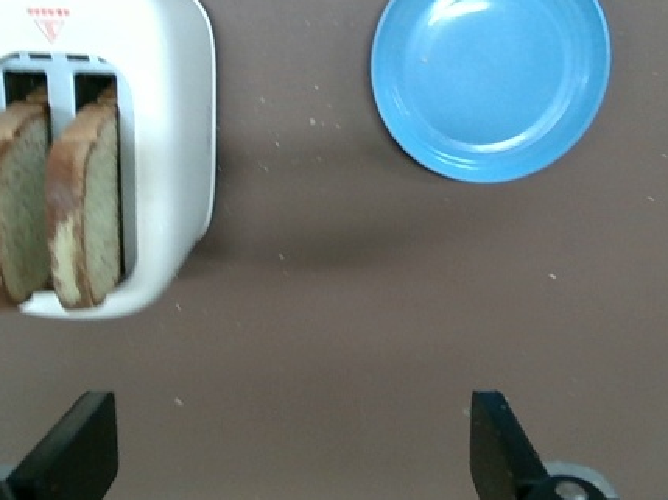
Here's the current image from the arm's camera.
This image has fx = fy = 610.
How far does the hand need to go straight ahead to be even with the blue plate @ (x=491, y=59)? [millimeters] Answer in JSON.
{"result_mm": 362}
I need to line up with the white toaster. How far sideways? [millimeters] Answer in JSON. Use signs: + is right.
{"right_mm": -91}
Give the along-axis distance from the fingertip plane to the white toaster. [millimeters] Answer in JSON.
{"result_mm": 219}
